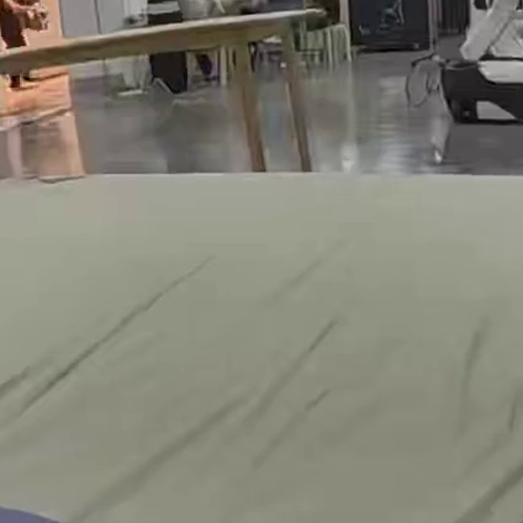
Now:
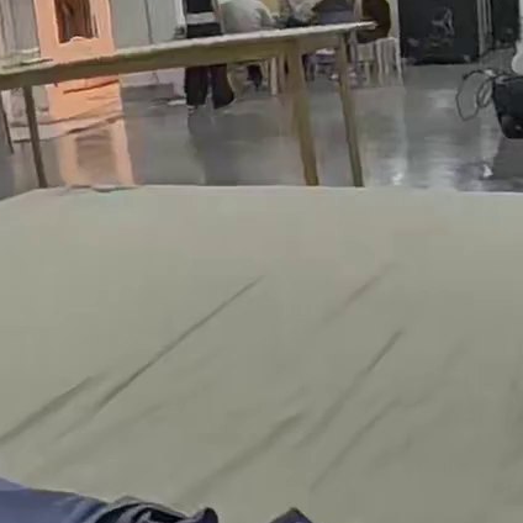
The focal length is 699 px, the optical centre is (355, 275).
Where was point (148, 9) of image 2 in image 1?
[97, 0]
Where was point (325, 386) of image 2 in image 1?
[264, 371]
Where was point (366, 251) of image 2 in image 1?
[309, 235]
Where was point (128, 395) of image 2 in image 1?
[68, 384]
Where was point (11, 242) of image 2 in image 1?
out of view
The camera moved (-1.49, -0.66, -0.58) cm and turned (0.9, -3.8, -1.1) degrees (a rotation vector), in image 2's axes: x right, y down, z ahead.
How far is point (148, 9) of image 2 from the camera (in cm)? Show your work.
Match in image 1: (97, 0)
Lens distortion: too large to triangulate
Estimated depth ~ 695.8 cm
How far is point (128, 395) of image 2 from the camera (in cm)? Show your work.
Match in image 1: (68, 384)
Lens distortion: too large to triangulate
Estimated depth ~ 63.0 cm
